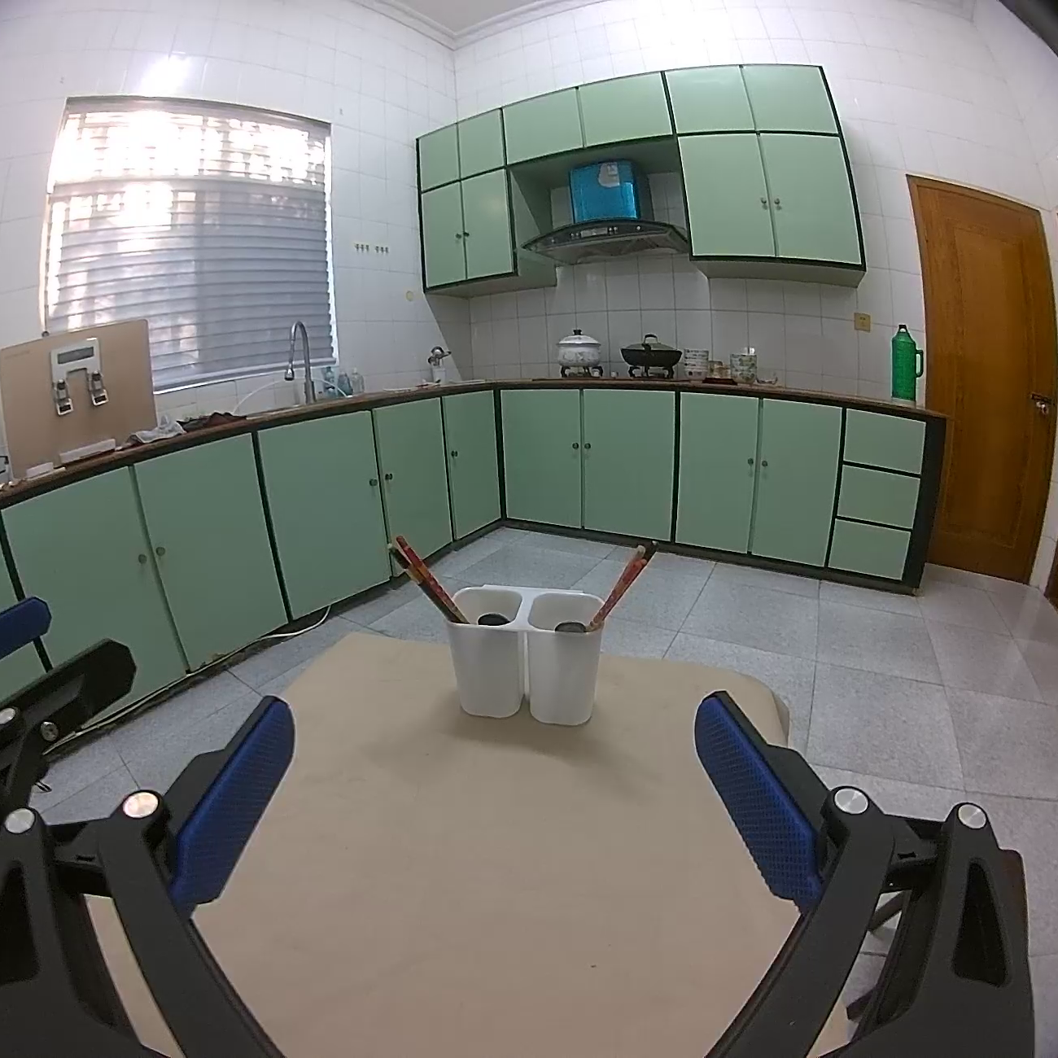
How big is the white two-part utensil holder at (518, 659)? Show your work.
Physical span: about 14.3 cm
Opposite edges: (450, 646), (598, 661)
Apparent span = sqrt((598 - 450)^2 + (661 - 646)^2) = 149 px
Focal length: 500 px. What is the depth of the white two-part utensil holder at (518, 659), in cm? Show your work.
Depth = focal length * physical span / apparent span = 500 * 14.3 / 149 = 48.0 cm
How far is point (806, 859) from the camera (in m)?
0.063
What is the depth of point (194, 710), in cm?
125.1
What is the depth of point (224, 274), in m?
1.650
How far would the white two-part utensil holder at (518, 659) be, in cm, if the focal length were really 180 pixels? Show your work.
Depth = focal length * physical span / apparent span = 180 * 14.3 / 149 = 17.3 cm
